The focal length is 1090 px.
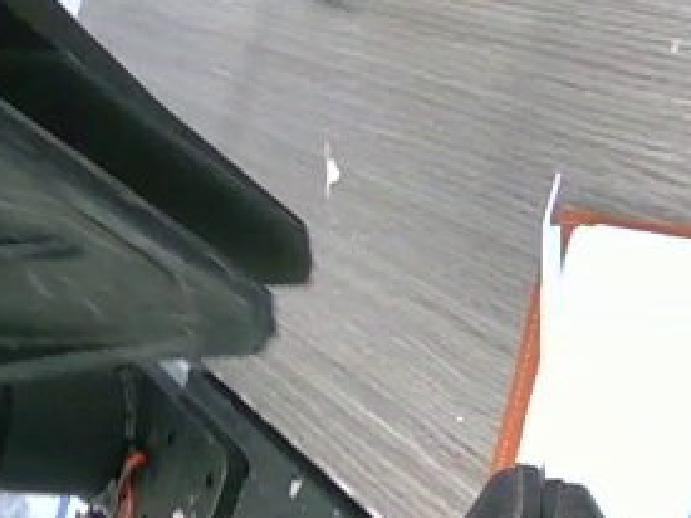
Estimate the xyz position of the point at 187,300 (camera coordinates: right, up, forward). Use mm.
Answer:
(-27, -8, 204)

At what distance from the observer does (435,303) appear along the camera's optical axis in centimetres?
36.5

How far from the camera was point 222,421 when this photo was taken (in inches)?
18.20

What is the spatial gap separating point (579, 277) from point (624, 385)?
3.5 cm

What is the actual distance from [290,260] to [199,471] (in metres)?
0.247

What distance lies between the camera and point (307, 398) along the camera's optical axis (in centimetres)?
41.7

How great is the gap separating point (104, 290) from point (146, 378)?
1.004 feet

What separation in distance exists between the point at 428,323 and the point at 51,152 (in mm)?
189

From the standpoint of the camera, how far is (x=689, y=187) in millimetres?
285

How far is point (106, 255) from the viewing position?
203mm

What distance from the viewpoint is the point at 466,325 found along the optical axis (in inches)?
13.76

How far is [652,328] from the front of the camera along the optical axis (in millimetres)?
273

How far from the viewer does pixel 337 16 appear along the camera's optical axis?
45.1cm

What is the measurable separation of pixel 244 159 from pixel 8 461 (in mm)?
158

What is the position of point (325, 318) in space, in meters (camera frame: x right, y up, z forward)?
(-0.006, -0.023, 0.417)

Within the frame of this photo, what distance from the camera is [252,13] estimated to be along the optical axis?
1.686ft

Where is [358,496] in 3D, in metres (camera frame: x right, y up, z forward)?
(0.005, -0.083, 0.379)

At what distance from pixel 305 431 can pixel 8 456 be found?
0.435 ft
